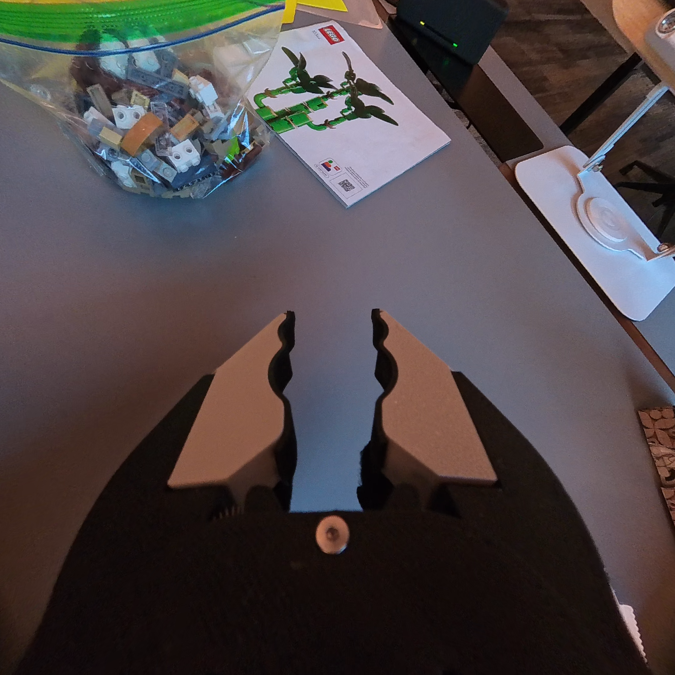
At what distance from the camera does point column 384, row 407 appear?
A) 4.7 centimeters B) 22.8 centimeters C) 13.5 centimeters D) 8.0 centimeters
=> D
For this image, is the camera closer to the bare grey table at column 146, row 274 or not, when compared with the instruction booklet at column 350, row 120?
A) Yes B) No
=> A
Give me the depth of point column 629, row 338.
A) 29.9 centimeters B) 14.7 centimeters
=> A
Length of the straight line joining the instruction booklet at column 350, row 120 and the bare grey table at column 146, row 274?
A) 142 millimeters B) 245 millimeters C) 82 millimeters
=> B
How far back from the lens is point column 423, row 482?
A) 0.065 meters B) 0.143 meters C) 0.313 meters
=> A
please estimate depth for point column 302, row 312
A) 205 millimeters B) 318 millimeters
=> A
